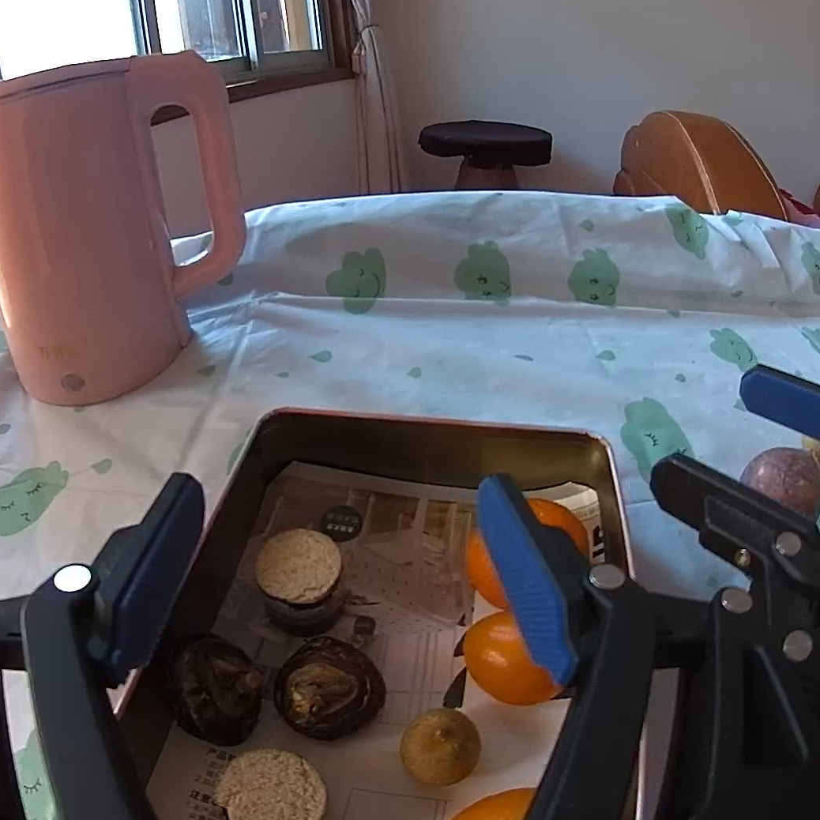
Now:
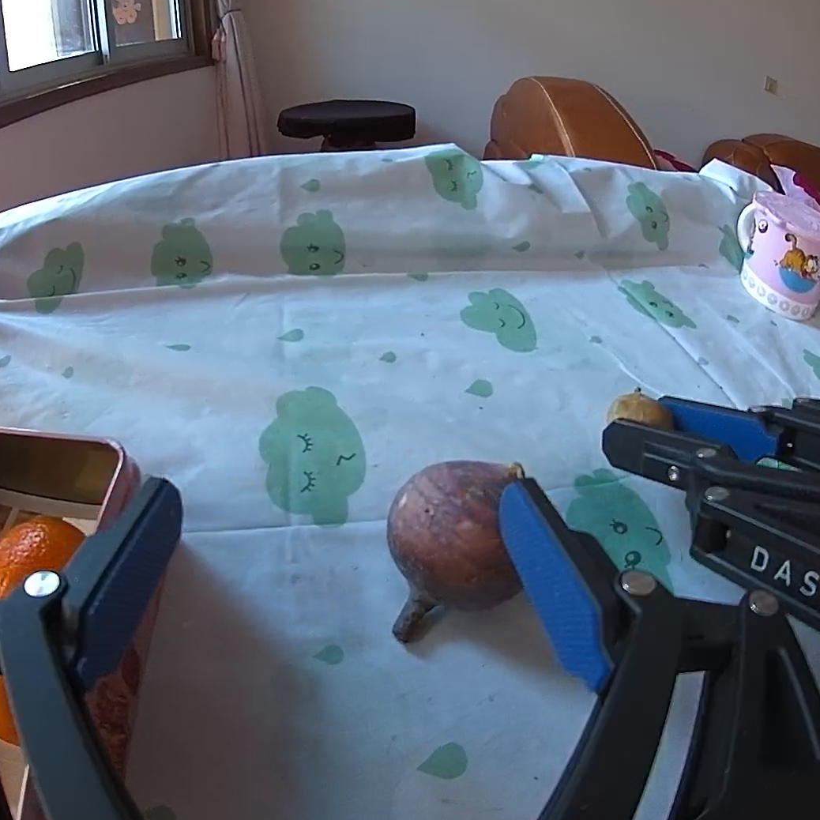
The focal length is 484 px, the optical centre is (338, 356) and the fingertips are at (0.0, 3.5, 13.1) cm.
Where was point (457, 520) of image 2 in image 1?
[796, 480]
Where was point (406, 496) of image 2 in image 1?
[762, 468]
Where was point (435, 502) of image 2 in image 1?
[783, 470]
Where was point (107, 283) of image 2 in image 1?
[414, 291]
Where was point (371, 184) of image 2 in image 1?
[631, 229]
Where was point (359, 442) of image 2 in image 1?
[687, 440]
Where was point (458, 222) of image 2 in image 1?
[695, 269]
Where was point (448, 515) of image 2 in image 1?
[792, 477]
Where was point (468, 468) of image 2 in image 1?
[789, 450]
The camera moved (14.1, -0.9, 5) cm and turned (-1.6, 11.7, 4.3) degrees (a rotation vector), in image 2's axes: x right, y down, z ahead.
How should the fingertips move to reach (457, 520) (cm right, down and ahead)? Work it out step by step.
In image 1: (796, 480)
Lens distortion: too large to triangulate
Depth by eye ≈ 12.4 cm
Right of the camera ≈ 3.2 cm
Down from the camera ≈ 4.5 cm
Offset = (right, down, depth) − fingertips = (3.2, 4.5, 12.4) − (0.0, 3.5, 13.1) = (3.2, 1.0, -0.7) cm
Between the fingers? maybe
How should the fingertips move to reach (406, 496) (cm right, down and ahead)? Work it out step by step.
In image 1: (762, 468)
Lens distortion: too large to triangulate
Depth by eye ≈ 13.9 cm
Right of the camera ≈ 2.0 cm
Down from the camera ≈ 4.2 cm
Offset = (right, down, depth) − fingertips = (2.0, 4.2, 13.9) − (0.0, 3.5, 13.1) = (2.0, 0.7, 0.8) cm
Between the fingers? maybe
